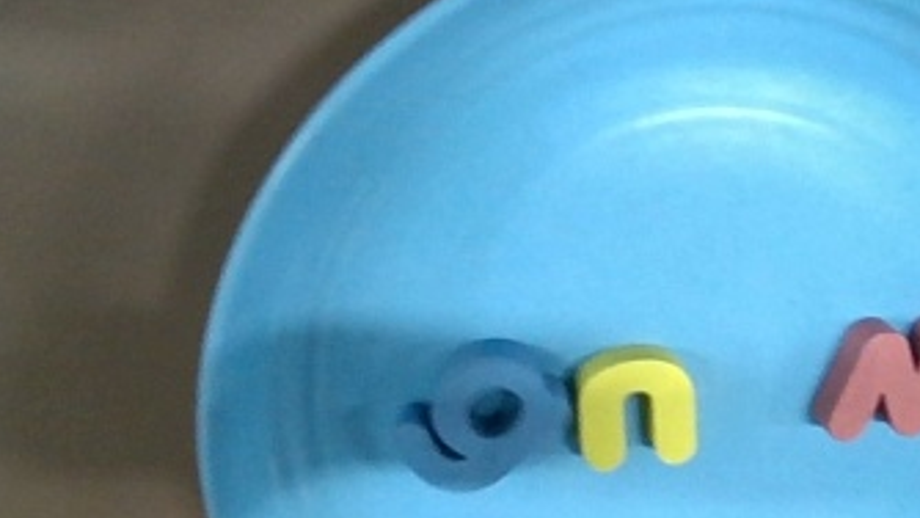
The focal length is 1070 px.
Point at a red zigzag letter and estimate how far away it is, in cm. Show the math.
Position in the image: (885, 376)
Edges: (896, 331), (905, 433)
Span in pixels = √((905 − 896)² + (433 − 331)²) = 102 px
True span ≈ 2.2 cm
Distance = focal length × true span ÷ span in pixels = 1070 × 2.2 ÷ 102 = 23.1 cm
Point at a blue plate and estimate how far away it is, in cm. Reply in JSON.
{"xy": [720, 133], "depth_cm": 20.5}
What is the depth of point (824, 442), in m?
0.22
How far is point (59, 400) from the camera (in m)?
0.22
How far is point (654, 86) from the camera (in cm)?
20.1
